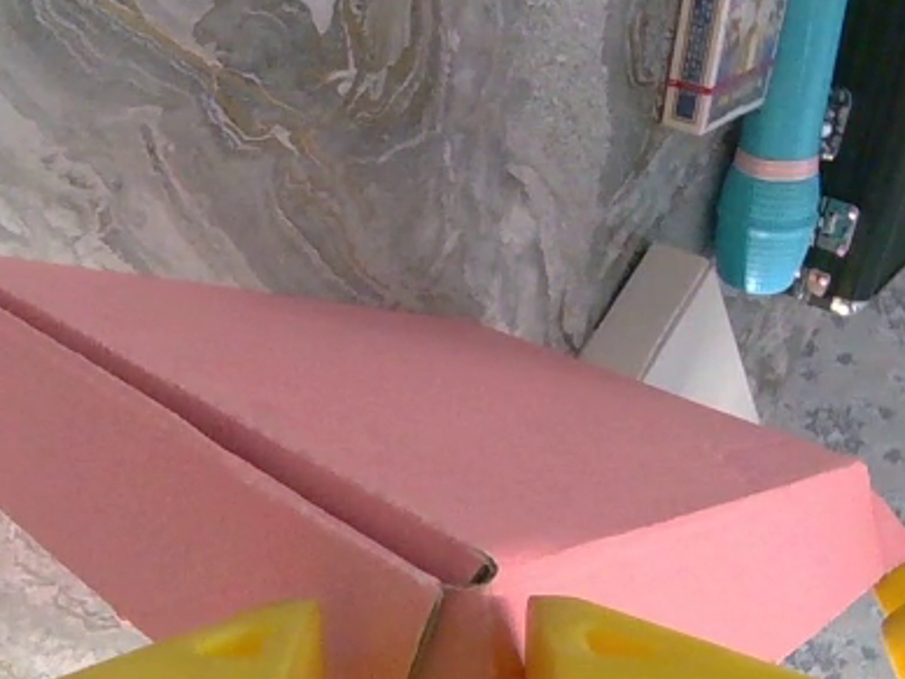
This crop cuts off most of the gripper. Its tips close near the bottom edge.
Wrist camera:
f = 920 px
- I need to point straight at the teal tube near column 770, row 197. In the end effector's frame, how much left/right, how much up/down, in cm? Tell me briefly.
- Shift 16 centimetres right and 6 centimetres down.
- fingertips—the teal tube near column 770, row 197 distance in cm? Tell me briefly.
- Looks like 37 centimetres.
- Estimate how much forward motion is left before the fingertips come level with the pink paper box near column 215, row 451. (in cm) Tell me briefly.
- 3 centimetres forward.
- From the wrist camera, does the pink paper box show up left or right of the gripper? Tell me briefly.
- Pretty sure it's left.
